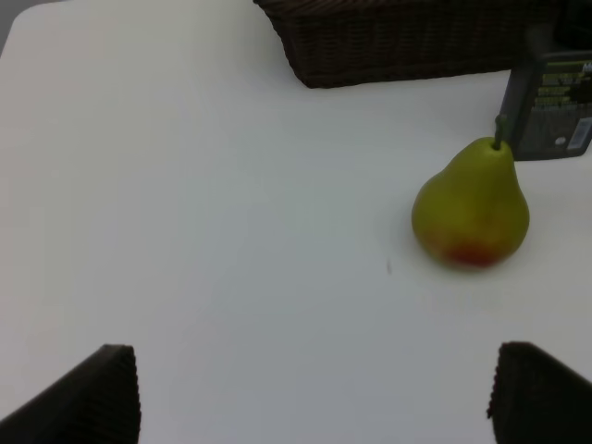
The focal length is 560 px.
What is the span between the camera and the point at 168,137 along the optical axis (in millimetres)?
454

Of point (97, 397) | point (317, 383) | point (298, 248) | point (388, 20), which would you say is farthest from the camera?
point (388, 20)

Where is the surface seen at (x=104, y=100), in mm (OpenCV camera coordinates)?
(-163, -101, 485)

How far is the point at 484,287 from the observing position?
36.0 cm

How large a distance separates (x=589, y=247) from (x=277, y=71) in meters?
0.29

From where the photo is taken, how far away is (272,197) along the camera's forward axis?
41.0 centimetres

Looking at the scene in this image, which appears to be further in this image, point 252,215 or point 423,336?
point 252,215

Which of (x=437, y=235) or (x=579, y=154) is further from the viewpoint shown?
(x=579, y=154)

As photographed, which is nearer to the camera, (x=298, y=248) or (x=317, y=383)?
(x=317, y=383)

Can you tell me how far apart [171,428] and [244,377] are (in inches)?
1.89

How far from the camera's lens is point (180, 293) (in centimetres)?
36.3

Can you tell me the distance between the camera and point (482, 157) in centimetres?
31.1

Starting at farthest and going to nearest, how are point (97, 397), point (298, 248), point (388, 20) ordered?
1. point (388, 20)
2. point (298, 248)
3. point (97, 397)

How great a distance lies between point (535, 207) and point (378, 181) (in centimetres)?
10.9

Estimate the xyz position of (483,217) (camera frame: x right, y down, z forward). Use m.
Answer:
(0.109, -0.001, 0.329)

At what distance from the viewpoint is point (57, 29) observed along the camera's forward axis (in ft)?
1.82

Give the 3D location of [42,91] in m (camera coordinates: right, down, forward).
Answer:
(-0.221, -0.111, 0.495)

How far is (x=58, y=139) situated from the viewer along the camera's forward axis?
0.46 meters

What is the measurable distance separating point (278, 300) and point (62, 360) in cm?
13.4

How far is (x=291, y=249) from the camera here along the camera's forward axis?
15.02 inches

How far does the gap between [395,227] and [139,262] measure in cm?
17.6

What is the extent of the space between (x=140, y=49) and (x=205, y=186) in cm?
19.2

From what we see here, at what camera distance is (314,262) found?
1.230 feet
